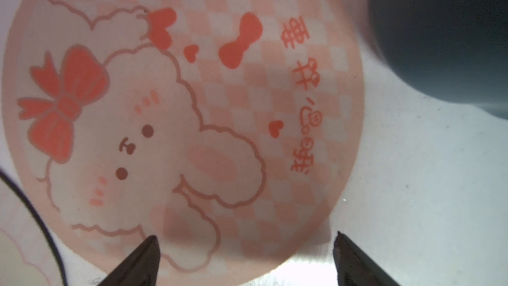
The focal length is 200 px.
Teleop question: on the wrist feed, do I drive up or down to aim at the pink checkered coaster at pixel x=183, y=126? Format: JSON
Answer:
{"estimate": "up"}
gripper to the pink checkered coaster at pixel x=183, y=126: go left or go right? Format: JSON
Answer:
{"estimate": "left"}
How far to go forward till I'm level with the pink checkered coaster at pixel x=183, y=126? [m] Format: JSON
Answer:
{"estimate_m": 0.028}
